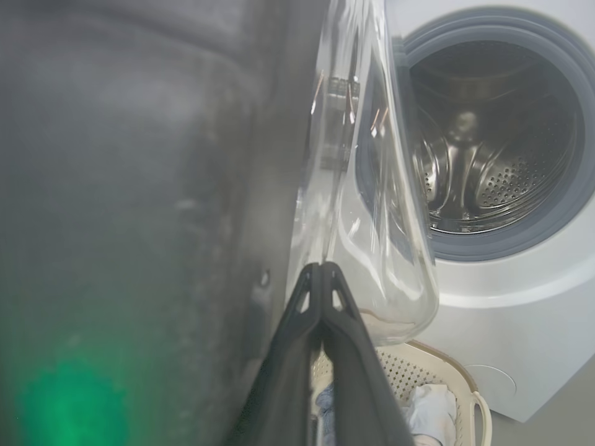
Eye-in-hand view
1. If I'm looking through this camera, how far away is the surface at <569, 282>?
~380mm
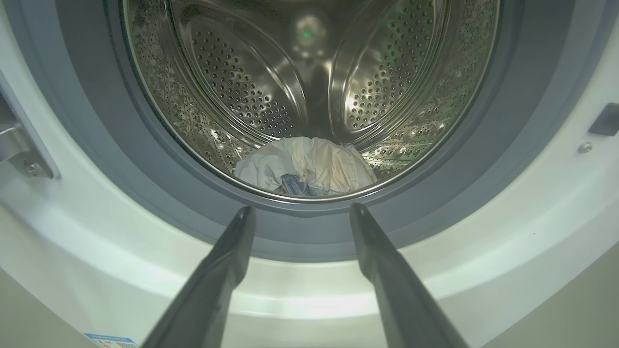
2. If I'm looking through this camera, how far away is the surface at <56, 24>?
~109mm
